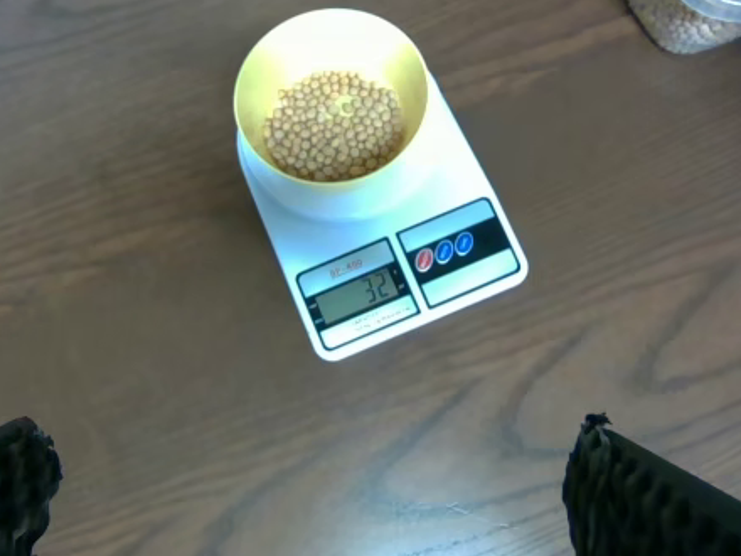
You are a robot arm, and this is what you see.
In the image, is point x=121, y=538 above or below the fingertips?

below

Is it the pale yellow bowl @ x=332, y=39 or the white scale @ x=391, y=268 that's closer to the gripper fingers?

the white scale

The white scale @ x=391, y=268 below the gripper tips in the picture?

no

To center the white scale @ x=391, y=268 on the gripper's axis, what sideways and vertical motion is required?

50 mm to the right; 89 mm down

